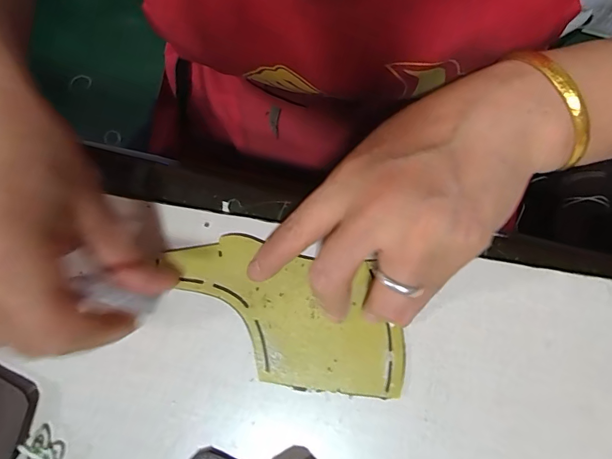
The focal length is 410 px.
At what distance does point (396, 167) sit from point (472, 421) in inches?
5.83

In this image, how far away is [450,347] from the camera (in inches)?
9.05

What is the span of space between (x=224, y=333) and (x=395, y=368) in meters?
0.098

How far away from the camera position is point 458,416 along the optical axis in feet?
0.736

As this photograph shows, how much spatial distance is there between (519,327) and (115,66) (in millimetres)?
1124

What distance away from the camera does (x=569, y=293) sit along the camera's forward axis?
9.12 inches

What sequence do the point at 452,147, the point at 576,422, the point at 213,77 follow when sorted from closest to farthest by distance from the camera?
the point at 452,147
the point at 576,422
the point at 213,77

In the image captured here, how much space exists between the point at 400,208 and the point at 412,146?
0.029 metres

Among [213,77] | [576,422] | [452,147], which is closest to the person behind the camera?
[452,147]

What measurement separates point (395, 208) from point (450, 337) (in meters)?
0.100

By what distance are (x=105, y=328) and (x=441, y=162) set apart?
16.9 centimetres

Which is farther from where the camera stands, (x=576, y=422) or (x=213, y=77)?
(x=213, y=77)

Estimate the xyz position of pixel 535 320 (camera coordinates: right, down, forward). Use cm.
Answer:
(13.3, 5.2, 23.1)

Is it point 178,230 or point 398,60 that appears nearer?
point 398,60

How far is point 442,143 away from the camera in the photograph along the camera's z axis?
0.574 feet

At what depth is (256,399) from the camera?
0.230 meters

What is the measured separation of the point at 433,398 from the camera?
0.740ft

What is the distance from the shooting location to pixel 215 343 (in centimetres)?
23.8

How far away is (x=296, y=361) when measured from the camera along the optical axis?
9.01 inches

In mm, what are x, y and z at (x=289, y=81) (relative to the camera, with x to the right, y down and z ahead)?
(-8, -77, 206)

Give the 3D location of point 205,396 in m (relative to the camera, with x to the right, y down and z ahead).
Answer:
(-0.054, 0.091, 0.232)

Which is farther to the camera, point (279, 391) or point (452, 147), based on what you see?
point (279, 391)

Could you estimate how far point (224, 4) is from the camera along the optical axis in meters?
0.177
